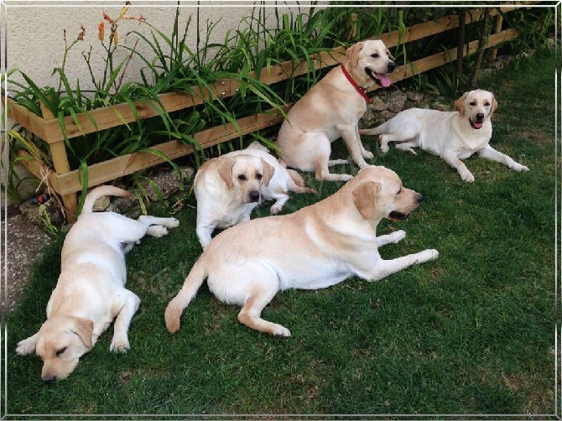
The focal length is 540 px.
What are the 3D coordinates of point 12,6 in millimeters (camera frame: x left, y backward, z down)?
(2281, -4602, -1733)

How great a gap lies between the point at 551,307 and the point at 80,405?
3.04 meters

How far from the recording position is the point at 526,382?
310 cm

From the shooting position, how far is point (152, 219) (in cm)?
470

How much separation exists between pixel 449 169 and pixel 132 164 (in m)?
3.13

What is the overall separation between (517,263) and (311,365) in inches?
71.6

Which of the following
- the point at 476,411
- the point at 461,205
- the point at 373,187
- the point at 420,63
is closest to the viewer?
the point at 476,411

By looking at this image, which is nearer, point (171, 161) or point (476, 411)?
point (476, 411)

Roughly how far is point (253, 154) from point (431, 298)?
2.05 meters

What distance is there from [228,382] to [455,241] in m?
2.18

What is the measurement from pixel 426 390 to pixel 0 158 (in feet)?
13.0

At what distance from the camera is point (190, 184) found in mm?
5258

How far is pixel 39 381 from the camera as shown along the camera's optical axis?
3.27 m

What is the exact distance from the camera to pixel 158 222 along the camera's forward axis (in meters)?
4.70

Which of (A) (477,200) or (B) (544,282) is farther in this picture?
(A) (477,200)

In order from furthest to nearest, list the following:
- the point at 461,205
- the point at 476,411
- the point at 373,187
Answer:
the point at 461,205 → the point at 373,187 → the point at 476,411

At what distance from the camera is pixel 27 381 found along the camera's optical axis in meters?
3.29

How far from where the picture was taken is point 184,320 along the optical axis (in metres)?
3.67

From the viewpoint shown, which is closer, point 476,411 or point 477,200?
point 476,411

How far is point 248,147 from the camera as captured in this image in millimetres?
5539

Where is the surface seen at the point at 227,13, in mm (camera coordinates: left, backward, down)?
(584, -5945, -2156)

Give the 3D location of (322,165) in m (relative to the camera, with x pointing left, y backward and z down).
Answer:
(-0.41, -5.39, -0.45)

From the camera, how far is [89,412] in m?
3.10
